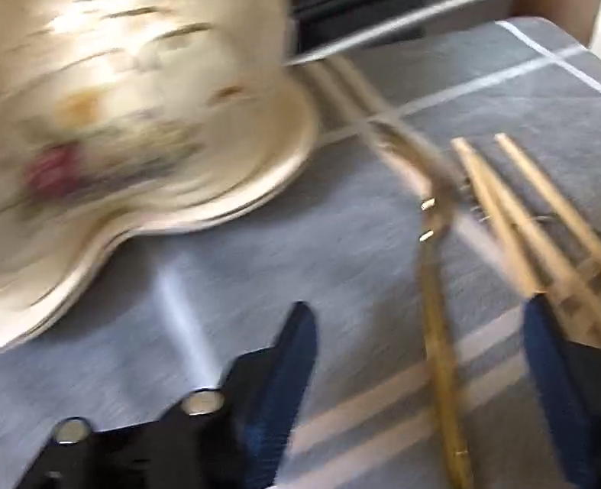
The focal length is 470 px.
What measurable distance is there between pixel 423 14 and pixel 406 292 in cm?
43.1

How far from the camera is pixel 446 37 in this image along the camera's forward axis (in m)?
0.25

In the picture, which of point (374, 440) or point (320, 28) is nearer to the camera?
point (374, 440)

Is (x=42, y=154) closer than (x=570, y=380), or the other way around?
(x=570, y=380)

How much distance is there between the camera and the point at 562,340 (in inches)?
3.44

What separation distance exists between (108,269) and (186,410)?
11.6 cm

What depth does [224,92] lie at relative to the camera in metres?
0.13

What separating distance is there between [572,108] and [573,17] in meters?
0.81

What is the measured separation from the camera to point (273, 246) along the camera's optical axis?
0.18 metres

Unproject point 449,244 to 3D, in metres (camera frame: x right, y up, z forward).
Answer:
(0.056, -0.001, 0.170)

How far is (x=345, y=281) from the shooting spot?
0.17m

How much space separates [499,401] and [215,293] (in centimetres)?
10.4

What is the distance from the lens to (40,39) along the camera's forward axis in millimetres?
103

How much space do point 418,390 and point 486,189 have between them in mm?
81

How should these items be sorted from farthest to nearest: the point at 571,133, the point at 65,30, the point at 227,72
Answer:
the point at 571,133 > the point at 227,72 > the point at 65,30

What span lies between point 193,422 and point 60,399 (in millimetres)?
104

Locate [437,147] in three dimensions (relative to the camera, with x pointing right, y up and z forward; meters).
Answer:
(0.060, 0.043, 0.200)

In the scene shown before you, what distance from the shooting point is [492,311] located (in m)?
0.15

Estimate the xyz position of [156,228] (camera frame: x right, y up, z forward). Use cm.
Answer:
(-5.2, 0.5, 16.4)

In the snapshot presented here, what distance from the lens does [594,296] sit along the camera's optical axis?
0.15 m

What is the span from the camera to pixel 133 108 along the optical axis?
0.12 metres

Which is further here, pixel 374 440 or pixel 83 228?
pixel 83 228

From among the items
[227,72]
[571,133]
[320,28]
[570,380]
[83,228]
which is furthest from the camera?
[320,28]
